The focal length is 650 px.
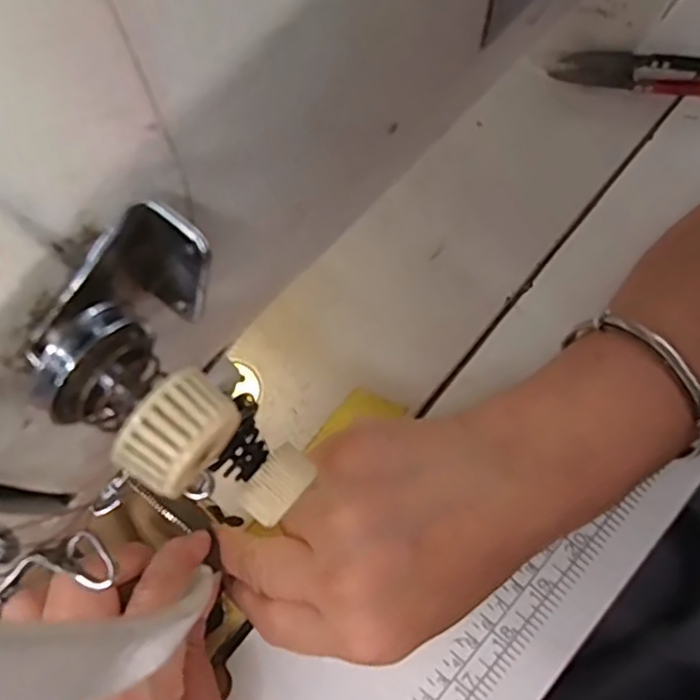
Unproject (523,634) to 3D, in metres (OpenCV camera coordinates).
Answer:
(0.073, 0.121, 0.272)

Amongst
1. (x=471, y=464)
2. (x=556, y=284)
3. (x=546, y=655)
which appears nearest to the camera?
(x=471, y=464)

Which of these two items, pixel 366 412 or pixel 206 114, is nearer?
pixel 206 114

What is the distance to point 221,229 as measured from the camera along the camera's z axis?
9.7 centimetres

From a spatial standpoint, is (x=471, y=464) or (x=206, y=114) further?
(x=471, y=464)

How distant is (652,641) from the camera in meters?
0.39

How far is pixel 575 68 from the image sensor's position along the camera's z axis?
317mm

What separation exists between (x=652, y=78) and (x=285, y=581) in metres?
0.28

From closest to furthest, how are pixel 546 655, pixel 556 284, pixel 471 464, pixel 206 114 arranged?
pixel 206 114, pixel 471 464, pixel 546 655, pixel 556 284

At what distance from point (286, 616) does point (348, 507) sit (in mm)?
51

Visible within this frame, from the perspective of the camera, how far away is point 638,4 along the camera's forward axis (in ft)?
0.93

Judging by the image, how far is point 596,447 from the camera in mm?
227

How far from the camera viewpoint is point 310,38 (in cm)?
9.0

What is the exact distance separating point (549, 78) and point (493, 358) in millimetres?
138

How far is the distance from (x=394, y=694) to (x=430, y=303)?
0.562 feet

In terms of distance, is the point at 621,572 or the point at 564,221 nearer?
the point at 621,572

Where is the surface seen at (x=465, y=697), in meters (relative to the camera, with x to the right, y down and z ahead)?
(0.048, 0.145, 0.266)

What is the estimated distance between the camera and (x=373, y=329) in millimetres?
301

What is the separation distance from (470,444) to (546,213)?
0.458 feet

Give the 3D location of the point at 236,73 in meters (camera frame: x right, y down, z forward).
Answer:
(-0.015, -0.035, 0.084)

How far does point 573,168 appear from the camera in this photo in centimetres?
31.8

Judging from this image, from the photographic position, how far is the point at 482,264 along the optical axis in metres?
0.31

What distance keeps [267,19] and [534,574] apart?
0.26 metres
